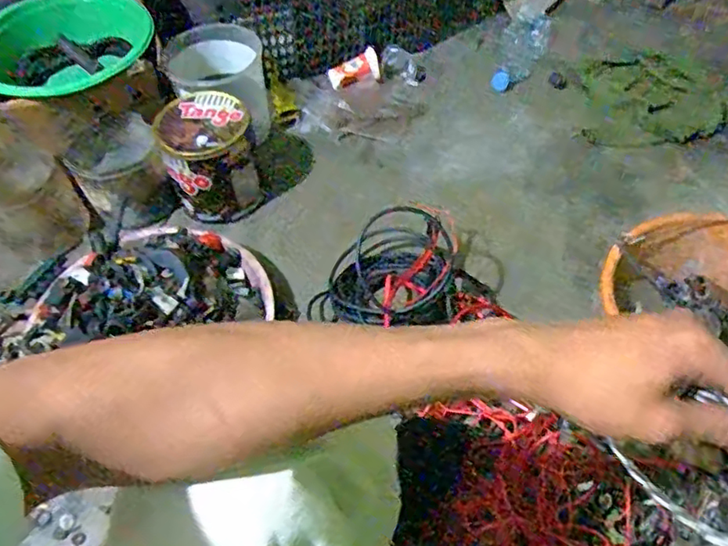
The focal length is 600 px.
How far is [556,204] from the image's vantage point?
1083 mm

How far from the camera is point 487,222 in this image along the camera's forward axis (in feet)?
3.541

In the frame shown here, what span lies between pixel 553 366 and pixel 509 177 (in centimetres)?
87.3

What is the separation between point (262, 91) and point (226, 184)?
211 mm

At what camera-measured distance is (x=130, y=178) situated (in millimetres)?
951

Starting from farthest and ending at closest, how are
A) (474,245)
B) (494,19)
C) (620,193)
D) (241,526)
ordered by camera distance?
(494,19)
(620,193)
(474,245)
(241,526)

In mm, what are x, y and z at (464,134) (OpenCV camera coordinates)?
(195, -267, 1162)

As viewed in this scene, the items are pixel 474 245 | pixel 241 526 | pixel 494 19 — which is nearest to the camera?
pixel 241 526

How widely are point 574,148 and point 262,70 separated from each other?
587 mm

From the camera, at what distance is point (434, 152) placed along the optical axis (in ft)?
3.764

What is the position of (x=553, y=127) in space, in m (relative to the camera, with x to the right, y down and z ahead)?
(0.361, -0.277, 1.141)

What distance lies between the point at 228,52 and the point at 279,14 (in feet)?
0.518

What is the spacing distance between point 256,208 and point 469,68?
543 mm

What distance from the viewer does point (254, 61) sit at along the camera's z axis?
1032 millimetres

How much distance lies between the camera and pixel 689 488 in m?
0.705

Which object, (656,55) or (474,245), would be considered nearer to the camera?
(474,245)

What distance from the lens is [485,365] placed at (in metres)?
0.295

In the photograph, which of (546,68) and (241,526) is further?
(546,68)

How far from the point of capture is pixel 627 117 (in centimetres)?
111.0

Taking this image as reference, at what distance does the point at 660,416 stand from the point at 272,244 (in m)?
0.842

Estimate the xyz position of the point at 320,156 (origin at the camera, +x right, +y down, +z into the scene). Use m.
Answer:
(-0.079, -0.212, 1.089)

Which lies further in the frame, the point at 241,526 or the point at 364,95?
the point at 364,95

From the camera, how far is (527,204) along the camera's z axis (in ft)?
3.580
